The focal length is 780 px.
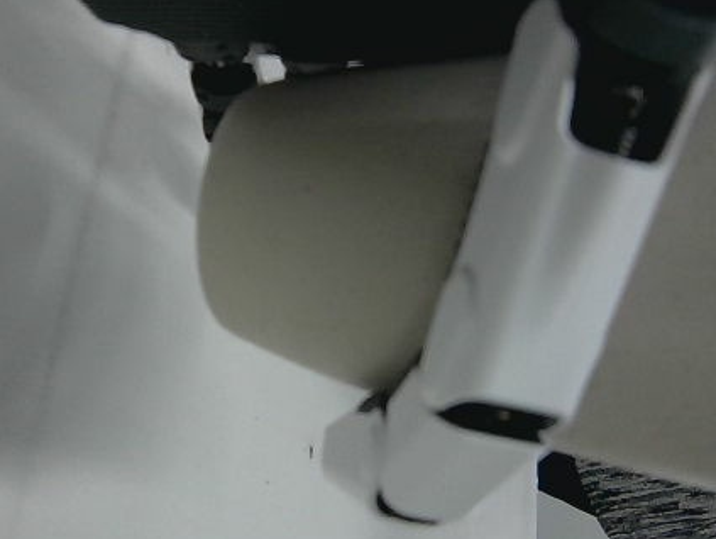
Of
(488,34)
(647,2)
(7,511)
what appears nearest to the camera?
(647,2)

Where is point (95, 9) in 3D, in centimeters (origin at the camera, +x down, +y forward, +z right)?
(-3.2, 9.5, -3.2)

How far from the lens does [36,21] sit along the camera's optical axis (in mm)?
221

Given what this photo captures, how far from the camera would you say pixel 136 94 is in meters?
0.265

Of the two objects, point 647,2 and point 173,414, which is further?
point 173,414

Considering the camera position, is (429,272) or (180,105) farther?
(180,105)

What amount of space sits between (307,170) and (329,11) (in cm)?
2.4

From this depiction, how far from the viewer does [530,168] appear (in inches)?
3.09

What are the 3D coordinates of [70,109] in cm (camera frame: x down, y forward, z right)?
(-4.9, 23.3, -8.8)

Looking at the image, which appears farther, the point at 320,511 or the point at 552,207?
the point at 320,511

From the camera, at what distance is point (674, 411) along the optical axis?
0.096 meters

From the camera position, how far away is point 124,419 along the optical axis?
253 mm

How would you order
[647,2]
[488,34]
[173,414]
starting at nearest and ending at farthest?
1. [647,2]
2. [488,34]
3. [173,414]

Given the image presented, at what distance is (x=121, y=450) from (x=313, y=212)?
6.80 inches

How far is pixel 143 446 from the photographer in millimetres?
262

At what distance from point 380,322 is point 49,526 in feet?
0.523

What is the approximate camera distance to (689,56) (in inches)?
2.83

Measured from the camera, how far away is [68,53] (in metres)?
0.234

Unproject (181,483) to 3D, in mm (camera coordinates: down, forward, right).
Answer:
(78, 283, -64)

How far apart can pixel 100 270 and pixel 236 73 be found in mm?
117

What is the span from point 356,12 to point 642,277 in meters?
0.045

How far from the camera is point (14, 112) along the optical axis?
0.693ft
